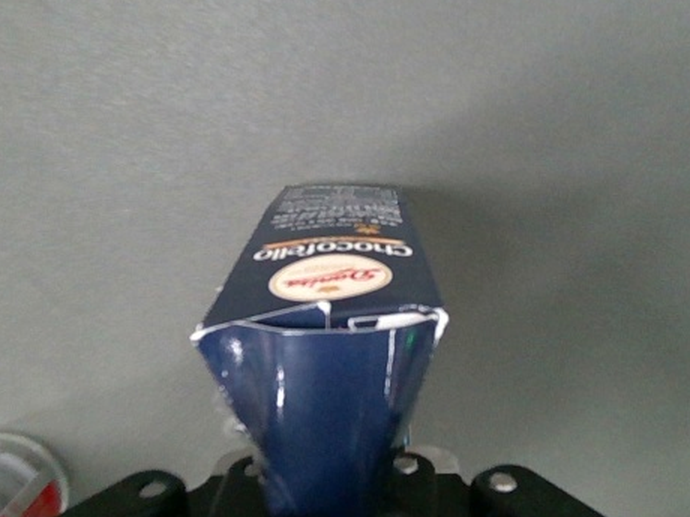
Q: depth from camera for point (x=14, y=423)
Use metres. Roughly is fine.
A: Its depth is about 0.27 m.
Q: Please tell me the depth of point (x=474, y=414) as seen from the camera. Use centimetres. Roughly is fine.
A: Somewhere near 27 cm.
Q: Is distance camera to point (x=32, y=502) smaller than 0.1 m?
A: no
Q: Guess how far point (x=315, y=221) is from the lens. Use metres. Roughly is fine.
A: Close to 0.15 m.
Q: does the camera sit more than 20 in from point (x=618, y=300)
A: no
